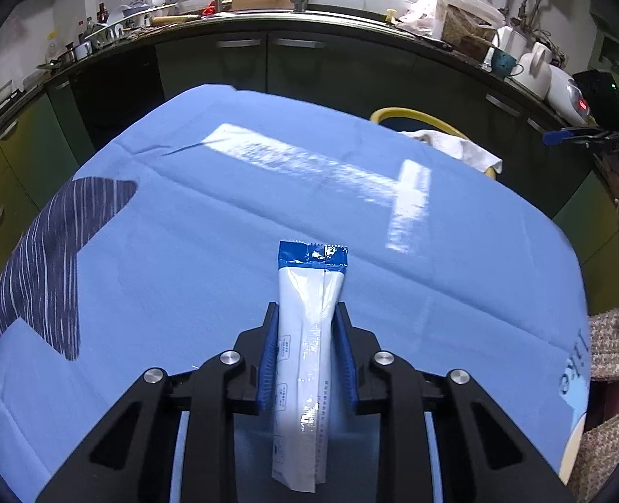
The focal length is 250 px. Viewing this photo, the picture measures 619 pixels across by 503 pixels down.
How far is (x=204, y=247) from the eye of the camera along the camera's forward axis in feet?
0.498

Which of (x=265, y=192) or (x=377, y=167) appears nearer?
(x=265, y=192)

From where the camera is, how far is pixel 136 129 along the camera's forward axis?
19.4 cm

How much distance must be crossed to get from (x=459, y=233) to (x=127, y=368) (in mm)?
254

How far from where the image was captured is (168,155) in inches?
7.52

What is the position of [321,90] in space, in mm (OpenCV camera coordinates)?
(36, -467, 628)

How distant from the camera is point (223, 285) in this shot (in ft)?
0.460

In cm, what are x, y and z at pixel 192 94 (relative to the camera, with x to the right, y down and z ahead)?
(-14.6, -19.6, 24.6)

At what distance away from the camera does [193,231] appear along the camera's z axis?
0.157 meters

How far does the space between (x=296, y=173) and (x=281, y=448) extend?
18.4 centimetres

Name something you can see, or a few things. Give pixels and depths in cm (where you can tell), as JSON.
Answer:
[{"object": "blue tablecloth", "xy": [184, 247], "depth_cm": 15.0}, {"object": "cluttered counter", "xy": [266, 16]}]

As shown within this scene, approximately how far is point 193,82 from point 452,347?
36.31 inches

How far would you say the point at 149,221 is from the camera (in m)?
0.156

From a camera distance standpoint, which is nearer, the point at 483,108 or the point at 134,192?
the point at 134,192

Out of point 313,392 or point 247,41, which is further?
point 247,41

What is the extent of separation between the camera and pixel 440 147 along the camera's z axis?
0.325 meters

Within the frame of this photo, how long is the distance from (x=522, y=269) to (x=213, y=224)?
0.865 feet

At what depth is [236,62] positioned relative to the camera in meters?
0.570
